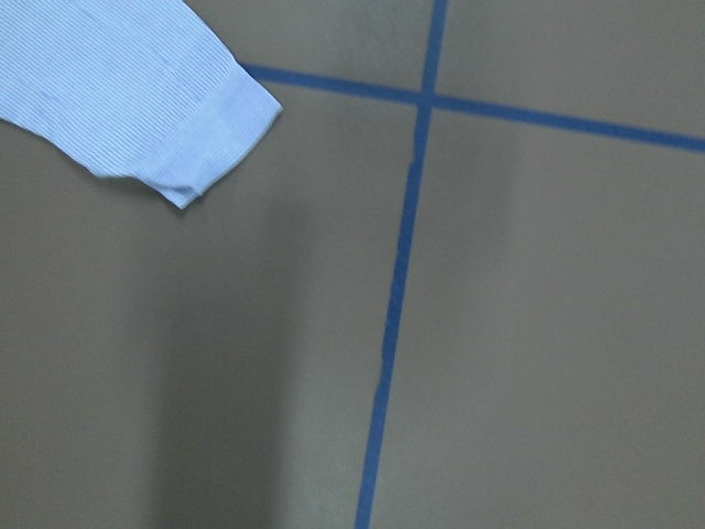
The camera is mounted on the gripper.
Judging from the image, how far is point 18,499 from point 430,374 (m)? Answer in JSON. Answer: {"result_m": 0.296}
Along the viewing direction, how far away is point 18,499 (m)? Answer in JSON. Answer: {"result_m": 0.347}
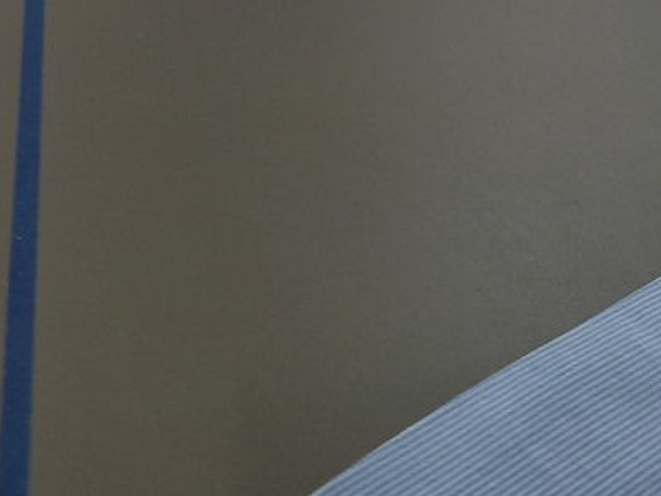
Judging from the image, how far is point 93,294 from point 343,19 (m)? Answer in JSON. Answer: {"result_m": 0.221}
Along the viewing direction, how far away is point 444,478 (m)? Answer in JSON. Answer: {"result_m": 0.261}
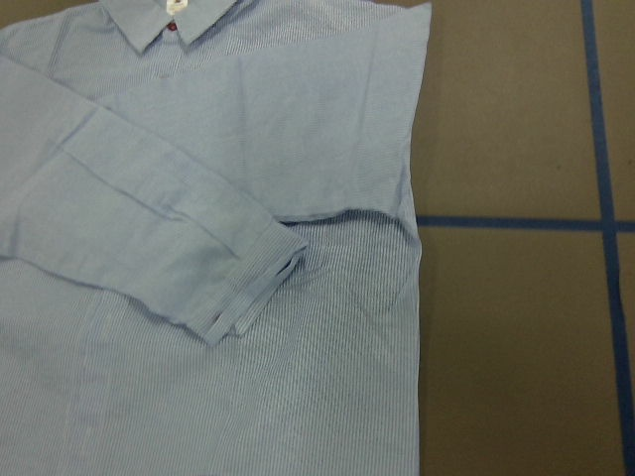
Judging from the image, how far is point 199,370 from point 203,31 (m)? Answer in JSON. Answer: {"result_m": 0.339}
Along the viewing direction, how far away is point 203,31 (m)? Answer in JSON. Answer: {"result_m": 0.476}
